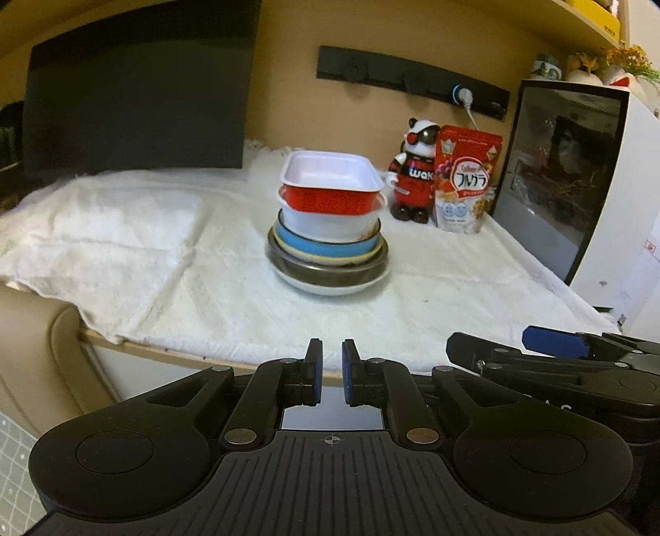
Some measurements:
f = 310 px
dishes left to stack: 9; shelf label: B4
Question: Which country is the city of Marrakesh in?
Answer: Marrakesh is in Morocco.

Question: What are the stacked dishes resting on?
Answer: A table covered with white cloth

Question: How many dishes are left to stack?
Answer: 9 dishes

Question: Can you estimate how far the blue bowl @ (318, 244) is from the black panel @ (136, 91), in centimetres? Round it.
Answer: 59 centimetres

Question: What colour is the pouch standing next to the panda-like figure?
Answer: The pouch is mostly red.

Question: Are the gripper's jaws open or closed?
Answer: The jaws are slightly open, with a narrow gap between them.

